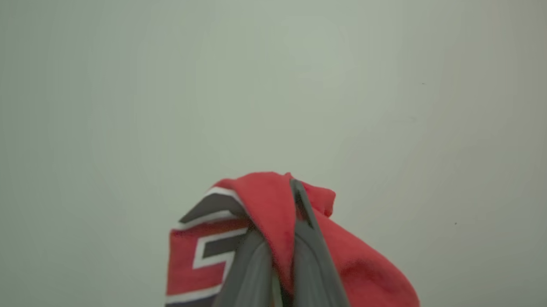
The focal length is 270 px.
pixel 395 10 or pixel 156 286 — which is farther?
pixel 395 10

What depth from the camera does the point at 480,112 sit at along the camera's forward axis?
70.5 centimetres

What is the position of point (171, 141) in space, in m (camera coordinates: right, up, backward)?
(-0.257, 0.030, -0.681)

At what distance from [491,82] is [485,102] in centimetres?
6.4

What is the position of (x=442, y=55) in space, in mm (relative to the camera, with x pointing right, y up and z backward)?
(474, 278, -722)

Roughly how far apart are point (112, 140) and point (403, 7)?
849mm

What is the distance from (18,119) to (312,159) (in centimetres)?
74.5

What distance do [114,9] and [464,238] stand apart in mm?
1109

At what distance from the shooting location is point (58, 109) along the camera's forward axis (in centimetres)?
68.0

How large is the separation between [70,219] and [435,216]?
36.97 inches

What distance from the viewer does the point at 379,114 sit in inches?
27.61

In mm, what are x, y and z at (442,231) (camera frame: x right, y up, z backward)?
(459, -212, -672)

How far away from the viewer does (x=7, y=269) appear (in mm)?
633

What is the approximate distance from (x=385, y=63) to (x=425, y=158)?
0.923ft

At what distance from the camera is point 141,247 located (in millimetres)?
651

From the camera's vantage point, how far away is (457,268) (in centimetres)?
66.4

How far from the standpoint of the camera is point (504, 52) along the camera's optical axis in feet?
2.392

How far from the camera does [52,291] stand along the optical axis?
2.072 ft

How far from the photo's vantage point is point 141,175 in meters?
0.671
